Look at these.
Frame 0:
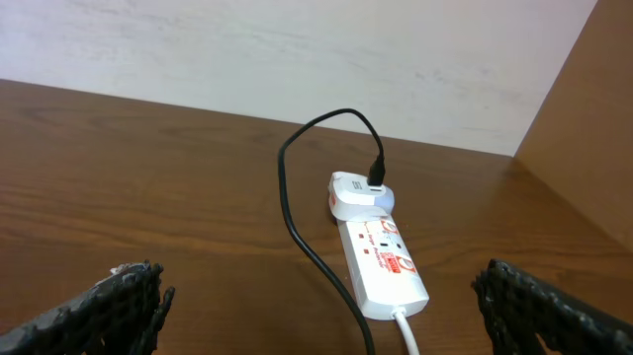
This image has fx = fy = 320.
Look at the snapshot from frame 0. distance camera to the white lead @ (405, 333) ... 24.6 cm
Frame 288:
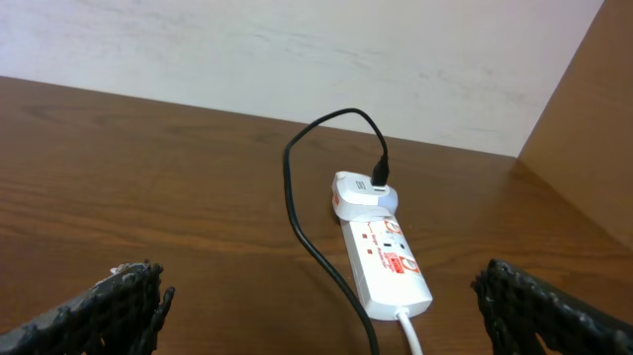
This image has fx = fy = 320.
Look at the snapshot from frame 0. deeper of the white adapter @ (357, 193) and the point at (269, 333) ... The white adapter @ (357, 193)
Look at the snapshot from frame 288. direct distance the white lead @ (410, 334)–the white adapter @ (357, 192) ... 15.1 cm
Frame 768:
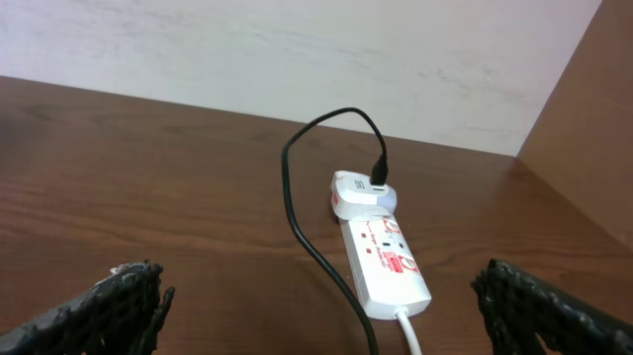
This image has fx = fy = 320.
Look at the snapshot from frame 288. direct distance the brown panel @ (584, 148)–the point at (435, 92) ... 26.5 cm
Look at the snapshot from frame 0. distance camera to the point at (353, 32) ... 53.6 cm
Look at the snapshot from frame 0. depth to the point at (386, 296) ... 26.8 cm
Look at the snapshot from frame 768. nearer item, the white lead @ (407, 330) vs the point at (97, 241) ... The white lead @ (407, 330)
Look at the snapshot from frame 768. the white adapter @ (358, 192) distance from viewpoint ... 35.1 cm
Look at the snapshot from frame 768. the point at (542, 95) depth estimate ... 62.3 cm
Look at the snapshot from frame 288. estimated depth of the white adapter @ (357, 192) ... 35.1 cm
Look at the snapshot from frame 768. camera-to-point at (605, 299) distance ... 35.0 cm
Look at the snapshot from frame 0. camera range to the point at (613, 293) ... 36.1 cm
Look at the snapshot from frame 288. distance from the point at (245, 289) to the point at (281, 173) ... 20.1 cm
